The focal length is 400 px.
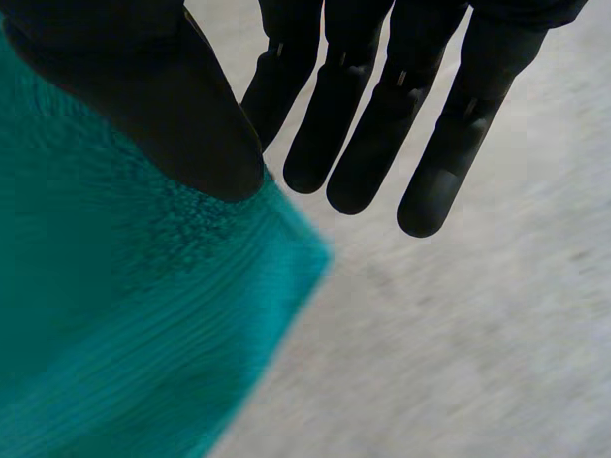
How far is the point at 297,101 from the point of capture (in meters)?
0.644

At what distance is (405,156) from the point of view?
2.092 feet

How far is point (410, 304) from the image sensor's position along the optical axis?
22.66 inches

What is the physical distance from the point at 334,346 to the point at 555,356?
0.326m

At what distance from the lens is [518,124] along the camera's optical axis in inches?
26.43

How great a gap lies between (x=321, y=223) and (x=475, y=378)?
1.016ft

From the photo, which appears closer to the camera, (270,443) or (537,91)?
(270,443)

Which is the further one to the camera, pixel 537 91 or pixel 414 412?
pixel 537 91

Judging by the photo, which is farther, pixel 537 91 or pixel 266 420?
pixel 537 91

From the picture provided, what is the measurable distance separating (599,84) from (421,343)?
577 millimetres

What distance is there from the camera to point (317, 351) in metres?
0.546

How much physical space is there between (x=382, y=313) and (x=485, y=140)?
0.340m

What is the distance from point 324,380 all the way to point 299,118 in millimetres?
399

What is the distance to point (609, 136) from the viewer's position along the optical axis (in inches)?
26.85

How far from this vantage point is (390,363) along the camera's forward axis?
0.551 meters

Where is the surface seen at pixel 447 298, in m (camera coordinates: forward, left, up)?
(0.583, -0.209, -0.102)

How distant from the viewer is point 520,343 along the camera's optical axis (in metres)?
0.577

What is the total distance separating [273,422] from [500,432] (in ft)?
1.022

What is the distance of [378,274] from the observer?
22.91 inches

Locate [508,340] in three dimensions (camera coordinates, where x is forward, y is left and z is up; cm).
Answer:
(57.6, -29.6, -16.2)

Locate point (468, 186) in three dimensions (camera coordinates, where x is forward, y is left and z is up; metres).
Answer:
(0.633, -0.261, 0.068)
